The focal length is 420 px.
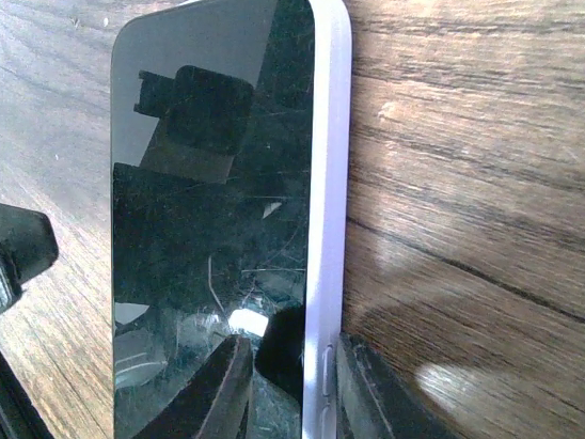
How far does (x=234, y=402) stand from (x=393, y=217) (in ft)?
0.159

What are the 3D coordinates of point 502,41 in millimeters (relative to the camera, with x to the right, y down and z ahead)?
(37, -32, 73)

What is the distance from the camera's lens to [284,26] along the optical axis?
0.285 feet

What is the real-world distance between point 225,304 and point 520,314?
0.064 metres

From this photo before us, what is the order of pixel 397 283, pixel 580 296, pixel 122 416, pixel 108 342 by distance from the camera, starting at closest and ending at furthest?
pixel 580 296 → pixel 397 283 → pixel 122 416 → pixel 108 342

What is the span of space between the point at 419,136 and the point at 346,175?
17mm

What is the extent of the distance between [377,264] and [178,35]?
76 mm

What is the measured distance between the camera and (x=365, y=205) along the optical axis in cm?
9.3

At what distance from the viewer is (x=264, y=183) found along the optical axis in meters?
0.093

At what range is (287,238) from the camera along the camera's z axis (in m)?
0.091

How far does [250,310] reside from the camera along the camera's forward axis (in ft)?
0.323

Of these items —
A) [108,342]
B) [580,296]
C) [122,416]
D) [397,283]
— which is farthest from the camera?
[108,342]

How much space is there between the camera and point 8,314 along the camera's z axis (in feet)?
0.863

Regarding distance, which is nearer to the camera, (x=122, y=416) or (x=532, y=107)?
(x=532, y=107)

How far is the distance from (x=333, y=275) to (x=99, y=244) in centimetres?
12.5

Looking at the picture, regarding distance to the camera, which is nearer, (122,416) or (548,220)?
(548,220)

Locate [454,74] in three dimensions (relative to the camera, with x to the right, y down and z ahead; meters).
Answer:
(0.031, -0.028, 0.079)

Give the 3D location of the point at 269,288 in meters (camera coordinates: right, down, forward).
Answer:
(-0.005, 0.016, 0.095)

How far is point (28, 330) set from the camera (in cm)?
24.1

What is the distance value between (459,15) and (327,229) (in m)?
0.048

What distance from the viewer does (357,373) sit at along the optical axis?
76mm

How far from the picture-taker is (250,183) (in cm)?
9.6
